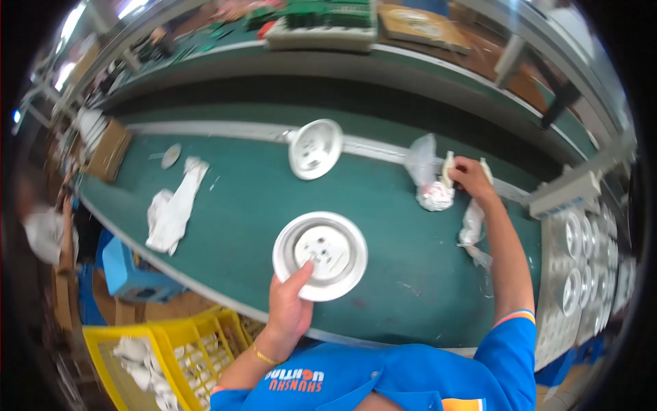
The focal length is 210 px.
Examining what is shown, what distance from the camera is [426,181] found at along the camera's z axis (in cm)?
34.5

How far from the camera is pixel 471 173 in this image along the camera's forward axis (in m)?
0.334

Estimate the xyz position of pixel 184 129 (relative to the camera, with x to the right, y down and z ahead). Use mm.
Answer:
(-420, -241, 495)

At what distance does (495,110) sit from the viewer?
470 millimetres

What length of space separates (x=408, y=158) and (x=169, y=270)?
1.927ft

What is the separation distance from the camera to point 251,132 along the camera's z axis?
0.466 m

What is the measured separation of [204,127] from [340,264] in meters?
0.512

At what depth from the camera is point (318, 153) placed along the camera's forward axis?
0.423 m

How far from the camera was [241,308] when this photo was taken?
0.378 meters

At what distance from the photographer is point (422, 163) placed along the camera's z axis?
34.3 centimetres

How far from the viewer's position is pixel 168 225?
403mm

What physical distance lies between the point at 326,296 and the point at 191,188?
16.19 inches

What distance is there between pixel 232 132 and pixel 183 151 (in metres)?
0.169

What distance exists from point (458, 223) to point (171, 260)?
665mm

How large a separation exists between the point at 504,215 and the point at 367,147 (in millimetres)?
314

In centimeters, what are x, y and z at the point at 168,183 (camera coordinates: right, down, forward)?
(-42.0, -6.9, 45.1)

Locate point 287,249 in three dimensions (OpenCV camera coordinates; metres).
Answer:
(-0.051, 0.056, 0.284)

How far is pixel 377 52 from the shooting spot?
50.0 centimetres
